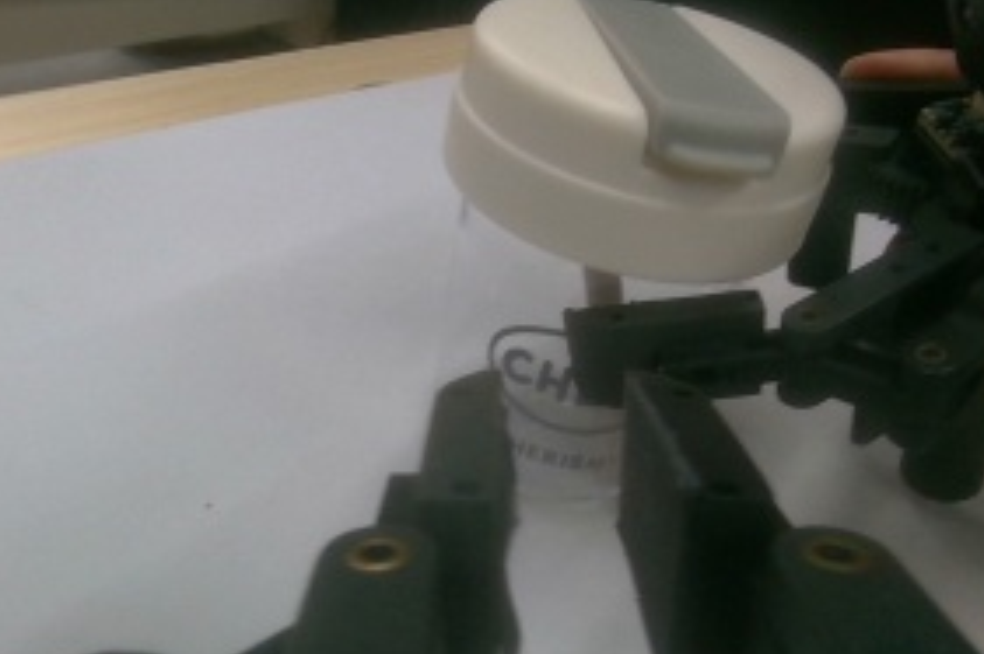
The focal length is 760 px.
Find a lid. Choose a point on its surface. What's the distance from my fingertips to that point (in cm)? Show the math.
Where the fingertips would meet: pixel (555, 439), depth ~ 11.4 cm
Lid: pixel (642, 127), depth ~ 13.0 cm
Ahead = object depth - fingertip depth = 13.0 - 11.4 = 1.6 cm
Right of the fingertips ~ 1.6 cm
Down from the fingertips ~ -5.2 cm
Total distance = sqrt(ahead**2 + right**2 + down**2) = sqrt(1.6**2 + 1.6**2 + (-5.2)**2) = 5.7 cm
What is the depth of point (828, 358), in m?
0.141
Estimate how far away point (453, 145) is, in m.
0.157
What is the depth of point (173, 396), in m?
0.218
